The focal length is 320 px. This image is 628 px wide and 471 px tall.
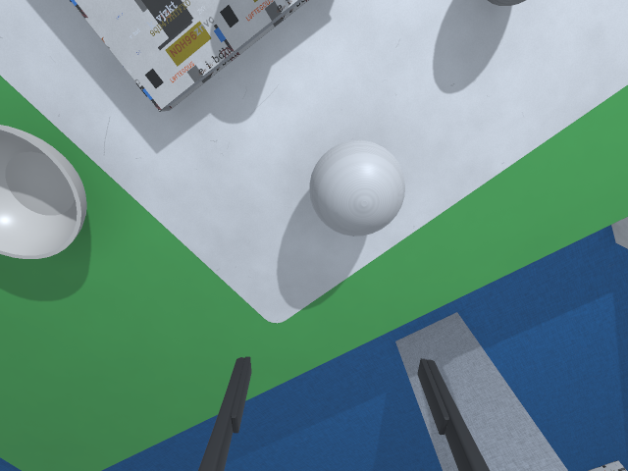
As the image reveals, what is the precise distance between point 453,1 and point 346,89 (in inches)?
3.43

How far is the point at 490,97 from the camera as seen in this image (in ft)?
0.781

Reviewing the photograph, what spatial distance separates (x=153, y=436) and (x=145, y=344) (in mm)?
137

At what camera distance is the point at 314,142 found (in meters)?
0.248

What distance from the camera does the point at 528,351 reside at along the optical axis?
1425mm

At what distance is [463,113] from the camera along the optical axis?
0.242 meters

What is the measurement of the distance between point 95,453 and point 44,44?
43.1cm

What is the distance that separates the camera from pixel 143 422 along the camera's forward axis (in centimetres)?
36.6

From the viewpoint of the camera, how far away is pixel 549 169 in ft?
0.856

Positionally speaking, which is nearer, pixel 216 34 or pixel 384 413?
pixel 216 34

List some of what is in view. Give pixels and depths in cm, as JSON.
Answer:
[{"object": "bowl", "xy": [37, 197], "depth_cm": 25.5}, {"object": "ball", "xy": [357, 187], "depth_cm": 19.6}]

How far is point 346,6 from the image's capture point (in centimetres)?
21.3

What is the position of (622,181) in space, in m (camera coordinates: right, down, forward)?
(0.254, -0.045, 0.266)

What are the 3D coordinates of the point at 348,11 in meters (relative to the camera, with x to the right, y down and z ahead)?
(0.023, -0.149, 0.215)

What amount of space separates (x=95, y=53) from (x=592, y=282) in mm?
1677

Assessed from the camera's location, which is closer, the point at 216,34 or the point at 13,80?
the point at 216,34

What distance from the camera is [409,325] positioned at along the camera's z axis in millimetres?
1351
